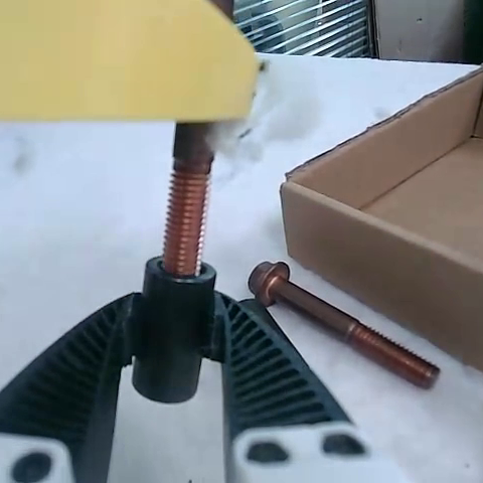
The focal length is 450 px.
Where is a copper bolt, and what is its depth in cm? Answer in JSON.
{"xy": [270, 284], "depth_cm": 18.5}
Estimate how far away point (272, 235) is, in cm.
23.0
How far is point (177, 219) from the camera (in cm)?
11.0
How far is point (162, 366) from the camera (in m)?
0.119
